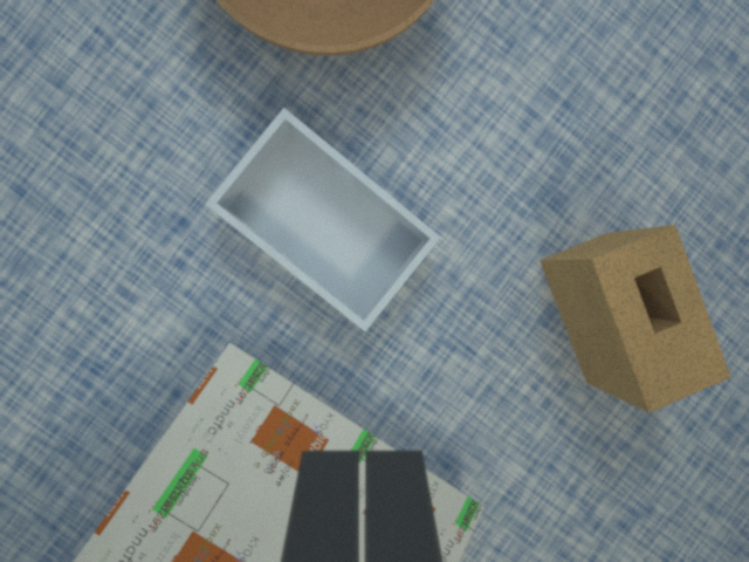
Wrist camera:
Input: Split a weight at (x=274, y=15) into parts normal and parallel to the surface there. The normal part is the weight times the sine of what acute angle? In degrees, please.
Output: 48 degrees
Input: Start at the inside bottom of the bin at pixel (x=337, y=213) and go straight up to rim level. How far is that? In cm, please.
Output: 2.3cm
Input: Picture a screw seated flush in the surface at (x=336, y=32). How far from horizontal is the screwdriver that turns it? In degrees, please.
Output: 49 degrees
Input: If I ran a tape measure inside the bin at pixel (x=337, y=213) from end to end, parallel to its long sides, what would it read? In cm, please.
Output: 8.4cm
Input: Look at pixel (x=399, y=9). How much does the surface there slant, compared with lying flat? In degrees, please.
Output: 49 degrees
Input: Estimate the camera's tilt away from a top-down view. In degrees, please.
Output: 4 degrees
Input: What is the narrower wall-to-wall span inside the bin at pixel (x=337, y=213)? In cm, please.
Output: 4.8cm
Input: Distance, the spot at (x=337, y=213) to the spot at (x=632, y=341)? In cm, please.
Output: 14.4cm
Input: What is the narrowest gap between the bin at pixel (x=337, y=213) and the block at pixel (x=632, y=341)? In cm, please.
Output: 5.7cm
